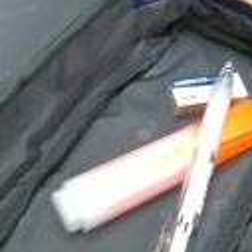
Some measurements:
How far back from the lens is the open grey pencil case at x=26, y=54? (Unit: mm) That's 217 millimeters.
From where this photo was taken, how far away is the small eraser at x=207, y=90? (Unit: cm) About 24.5 centimeters.
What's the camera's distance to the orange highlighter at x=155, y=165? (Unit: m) 0.209 meters or so.
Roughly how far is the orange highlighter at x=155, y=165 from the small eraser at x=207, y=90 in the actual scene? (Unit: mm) 62 millimeters
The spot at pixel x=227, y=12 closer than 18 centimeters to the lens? no
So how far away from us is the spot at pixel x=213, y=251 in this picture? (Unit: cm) About 19.8 centimeters.
